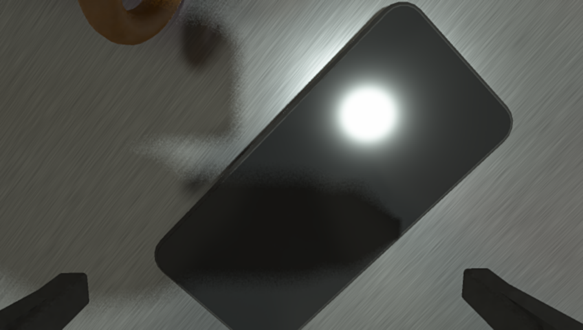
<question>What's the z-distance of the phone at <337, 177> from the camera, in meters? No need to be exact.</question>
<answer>0.14 meters</answer>
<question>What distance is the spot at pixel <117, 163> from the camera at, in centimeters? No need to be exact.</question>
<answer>15 centimeters</answer>
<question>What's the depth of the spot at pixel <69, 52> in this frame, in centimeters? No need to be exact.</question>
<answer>14 centimeters</answer>
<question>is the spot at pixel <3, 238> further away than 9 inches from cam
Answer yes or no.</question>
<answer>no</answer>
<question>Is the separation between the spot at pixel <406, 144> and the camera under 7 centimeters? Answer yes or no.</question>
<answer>no</answer>
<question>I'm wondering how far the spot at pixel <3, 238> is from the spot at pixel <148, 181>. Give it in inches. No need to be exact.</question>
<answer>3 inches</answer>
